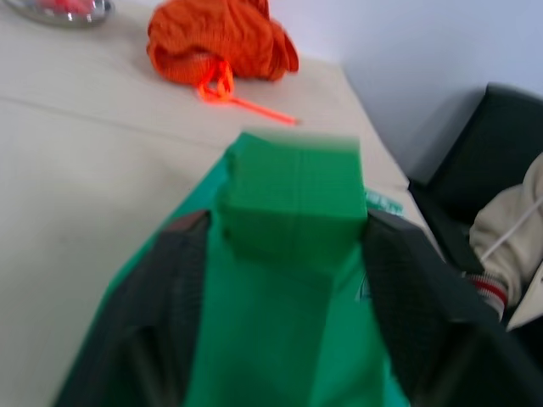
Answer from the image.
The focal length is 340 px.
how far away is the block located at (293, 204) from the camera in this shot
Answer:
About 9.8 centimetres from the camera.
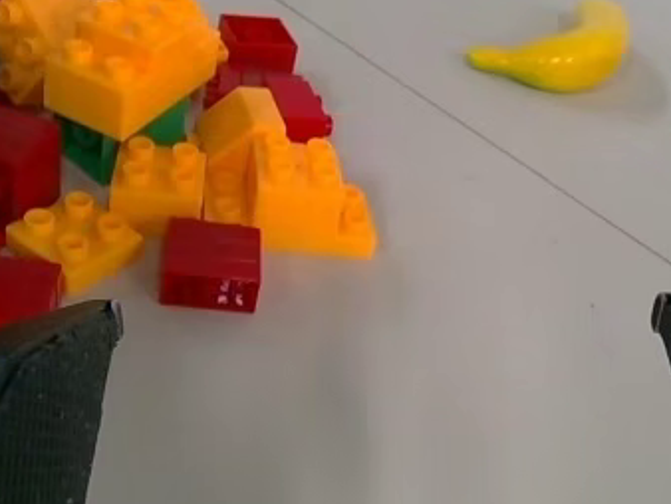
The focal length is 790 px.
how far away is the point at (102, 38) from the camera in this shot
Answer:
About 26.2 centimetres from the camera.
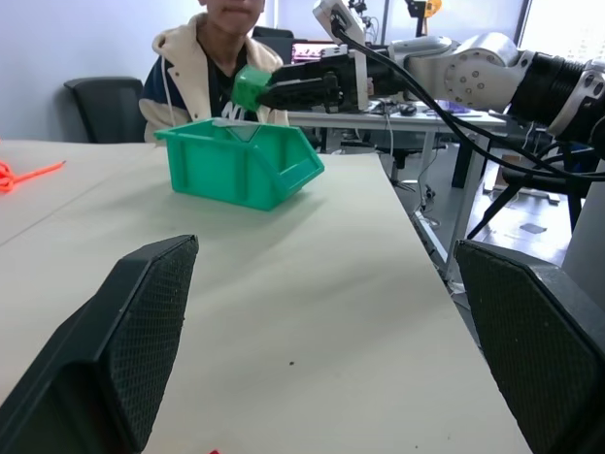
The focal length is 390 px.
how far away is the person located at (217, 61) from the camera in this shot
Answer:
About 86.0 centimetres from the camera.
